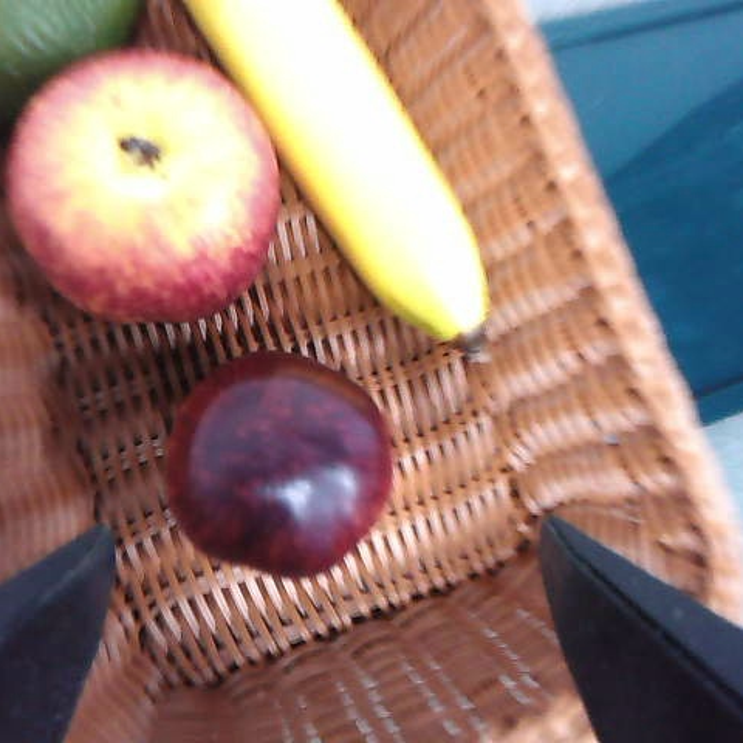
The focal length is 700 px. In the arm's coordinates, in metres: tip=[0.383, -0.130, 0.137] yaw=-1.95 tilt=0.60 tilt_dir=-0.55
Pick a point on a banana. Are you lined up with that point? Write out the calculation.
Banana: pixel (342, 147)
Where the gripper would land if it went straight down: (312, 541)
Error right in the picture ≈ 0.009 m
Error up in the picture ≈ 0.109 m
Picture right, in the arm's axes = (cos(yaw), sin(yaw)) = (cos(-1.95), sin(-1.95)) = (-0.370, -0.929)
Picture up, in the arm's axes = (-sin(yaw), cos(yaw)) = (0.929, -0.370)
Move = error right × picture right + error up × picture up = 0.009 × (-0.370, -0.929) + 0.109 × (0.929, -0.370) = (0.098, -0.049) m
Goal = tip + move = (0.383, -0.130) + (0.098, -0.049) = (0.481, -0.179) m
Distance to move = √(0.098² + (-0.049)²) = 0.110 m
Lined up (within 0.02 m)? 0.110 ≥ 0.02, so no
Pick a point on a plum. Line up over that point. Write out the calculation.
Plum: pixel (280, 462)
Where the gripper would land if it went straight down: (312, 541)
Error right in the picture ≈ -0.008 m
Error up in the picture ≈ 0.018 m
Picture right, in the arm's axes = (cos(yaw), sin(yaw)) = (cos(-1.95), sin(-1.95)) = (-0.370, -0.929)
Picture up, in the arm's axes = (-sin(yaw), cos(yaw)) = (0.929, -0.370)
Move = error right × picture right + error up × picture up = -0.008 × (-0.370, -0.929) + 0.018 × (0.929, -0.370) = (0.020, 0.001) m
Goal = tip + move = (0.383, -0.130) + (0.020, 0.001) = (0.403, -0.129) m
Distance to move = √(0.020² + 0.001²) = 0.02002 m
Lined up before the move (within 0.02 m)? 0.02002 ≥ 0.02, so no
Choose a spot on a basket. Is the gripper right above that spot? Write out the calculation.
Basket: pixel (598, 403)
Where the gripper would land if it went straight down: (312, 541)
Error right in the picture ≈ 0.084 m
Error up in the picture ≈ 0.038 m
Picture right, in the arm's axes = (cos(yaw), sin(yaw)) = (cos(-1.95), sin(-1.95)) = (-0.370, -0.929)
Picture up, in the arm's axes = (-sin(yaw), cos(yaw)) = (0.929, -0.370)
Move = error right × picture right + error up × picture up = 0.084 × (-0.370, -0.929) + 0.038 × (0.929, -0.370) = (0.004, -0.092) m
Goal = tip + move = (0.383, -0.130) + (0.004, -0.092) = (0.387, -0.222) m
Distance to move = √(0.004² + (-0.092)²) = 0.092 m
Lined up (within 0.02 m)? 0.092 ≥ 0.02, so no
